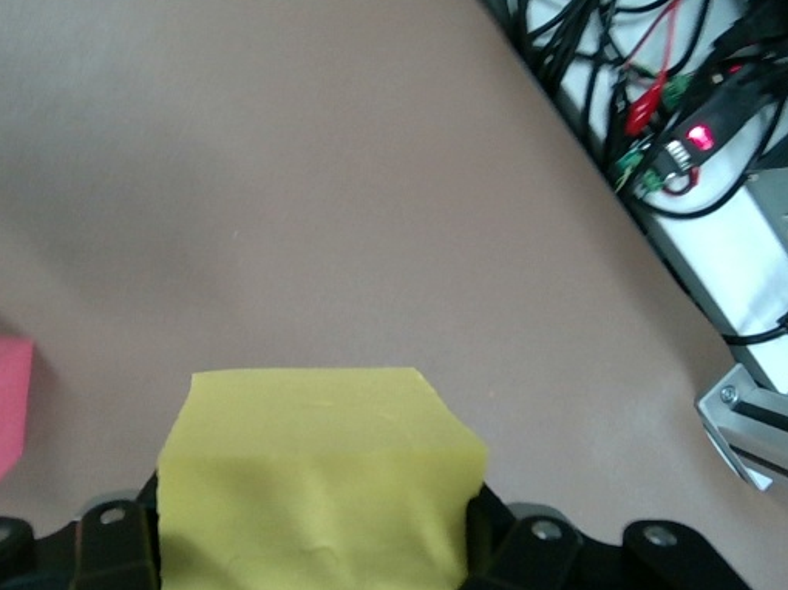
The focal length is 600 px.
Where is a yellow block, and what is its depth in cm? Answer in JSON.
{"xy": [315, 487], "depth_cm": 11.2}
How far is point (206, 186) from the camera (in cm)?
31.7
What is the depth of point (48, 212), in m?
0.301
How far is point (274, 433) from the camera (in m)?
0.120
